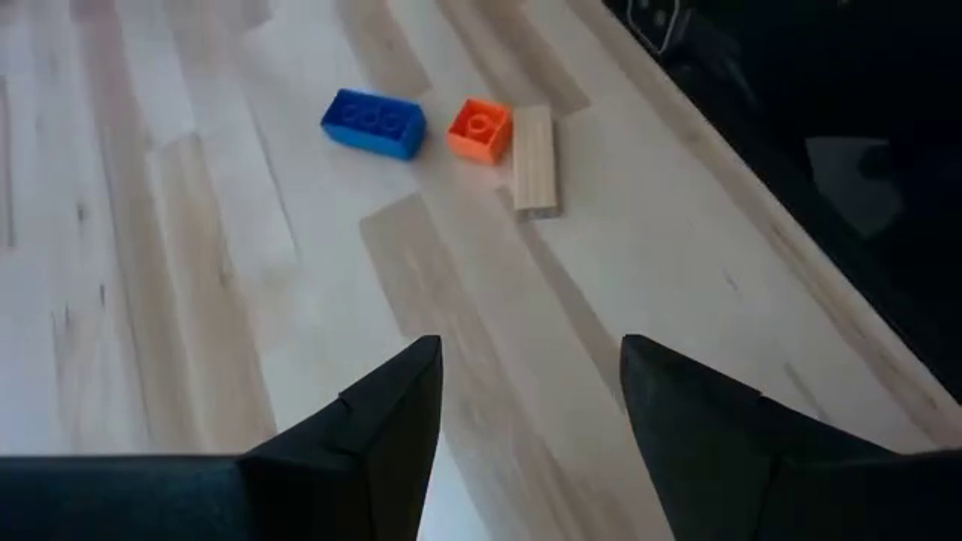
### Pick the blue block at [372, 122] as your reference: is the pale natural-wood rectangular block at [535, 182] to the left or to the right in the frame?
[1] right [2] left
1

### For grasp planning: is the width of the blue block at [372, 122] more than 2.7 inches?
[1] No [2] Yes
1

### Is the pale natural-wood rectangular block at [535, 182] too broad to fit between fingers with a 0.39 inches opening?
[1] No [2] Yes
2

